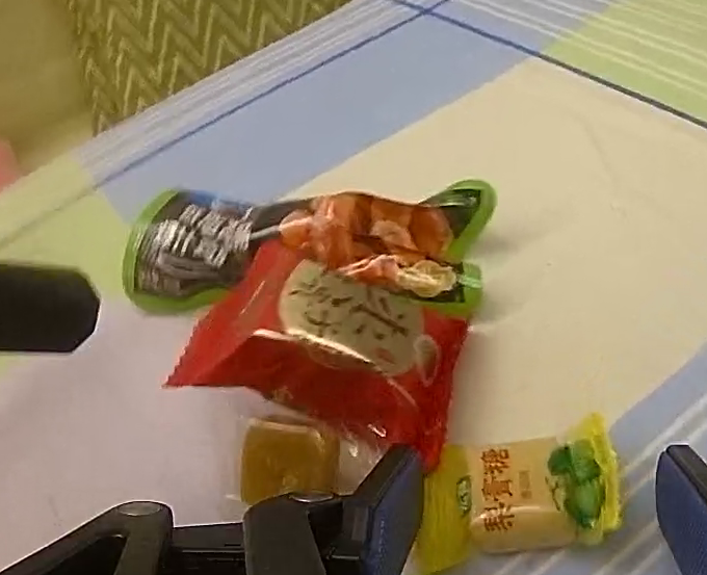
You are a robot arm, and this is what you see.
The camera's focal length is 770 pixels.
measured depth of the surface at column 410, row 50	34 cm.
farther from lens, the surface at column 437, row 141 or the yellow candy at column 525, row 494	The surface at column 437, row 141.
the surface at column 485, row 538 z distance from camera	16 cm.
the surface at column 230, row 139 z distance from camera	32 cm.
